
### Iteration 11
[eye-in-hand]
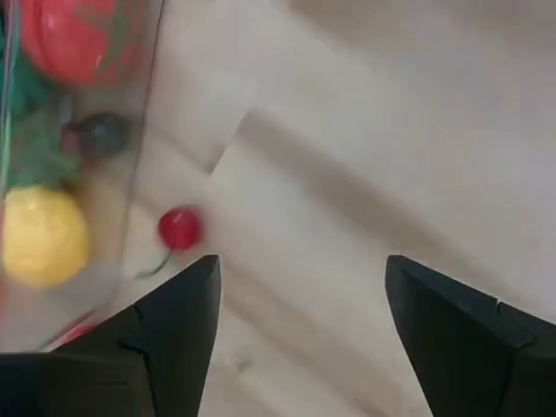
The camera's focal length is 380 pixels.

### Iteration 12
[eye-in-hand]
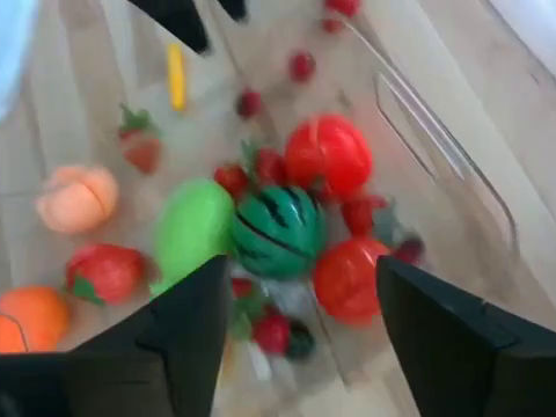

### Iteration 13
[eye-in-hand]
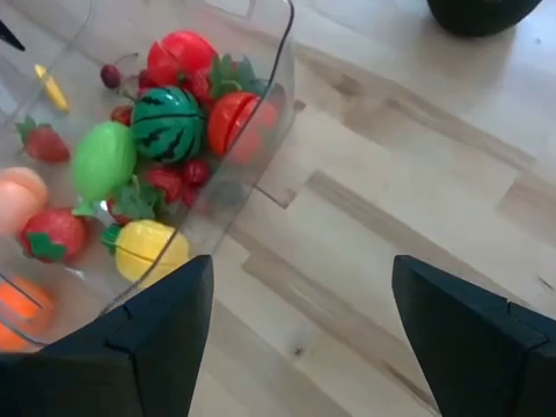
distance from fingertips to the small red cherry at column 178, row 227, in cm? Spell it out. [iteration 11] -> Ten centimetres
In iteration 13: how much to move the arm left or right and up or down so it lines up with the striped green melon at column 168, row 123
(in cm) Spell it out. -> Left: nine centimetres and up: two centimetres
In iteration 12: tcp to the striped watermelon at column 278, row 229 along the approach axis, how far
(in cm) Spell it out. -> Ten centimetres
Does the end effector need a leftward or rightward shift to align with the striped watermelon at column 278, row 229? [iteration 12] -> Left
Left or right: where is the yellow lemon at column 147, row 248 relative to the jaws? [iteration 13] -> Left
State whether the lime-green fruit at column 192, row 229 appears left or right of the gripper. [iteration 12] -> Left
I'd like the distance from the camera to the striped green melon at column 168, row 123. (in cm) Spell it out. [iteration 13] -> Twenty-eight centimetres
